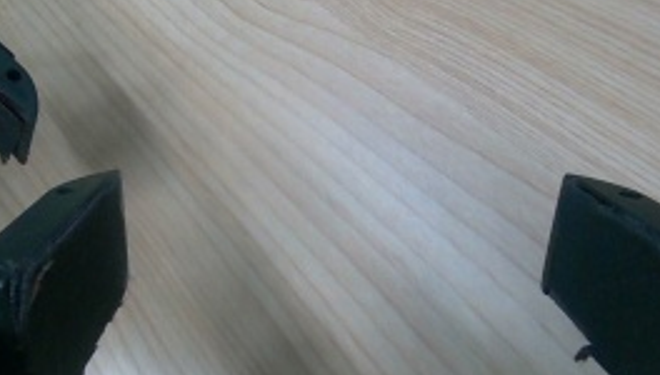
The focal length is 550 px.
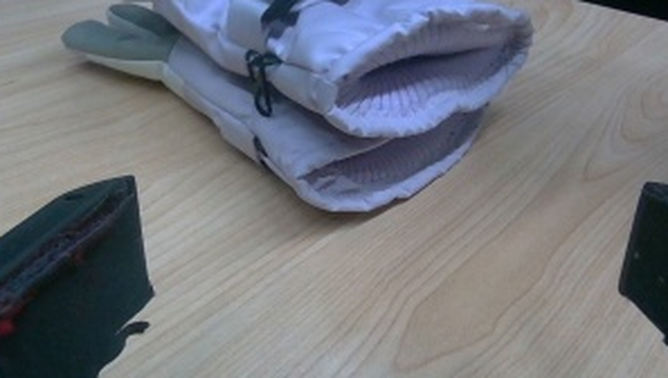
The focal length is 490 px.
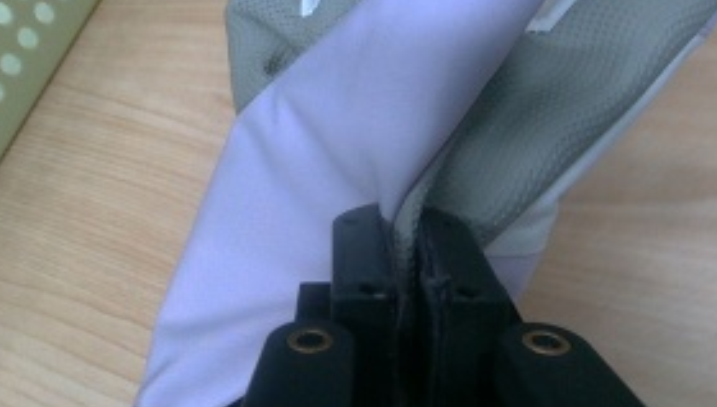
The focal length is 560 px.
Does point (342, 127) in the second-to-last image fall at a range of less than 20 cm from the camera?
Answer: Yes.
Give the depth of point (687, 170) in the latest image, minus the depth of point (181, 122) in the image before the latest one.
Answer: -7.6 cm.
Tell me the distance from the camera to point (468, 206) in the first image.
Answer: 14.4 cm.
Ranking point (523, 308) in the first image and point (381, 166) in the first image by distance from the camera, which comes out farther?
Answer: Point (381, 166) in the first image.
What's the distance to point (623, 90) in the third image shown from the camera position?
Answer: 10.2 cm.
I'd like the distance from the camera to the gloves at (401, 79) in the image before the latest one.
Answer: 18.5 cm.
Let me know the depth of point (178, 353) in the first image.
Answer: 13.2 cm.
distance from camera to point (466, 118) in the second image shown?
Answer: 22.8 cm.
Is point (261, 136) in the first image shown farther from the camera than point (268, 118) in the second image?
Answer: No.
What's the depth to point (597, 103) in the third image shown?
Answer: 10.1 cm.
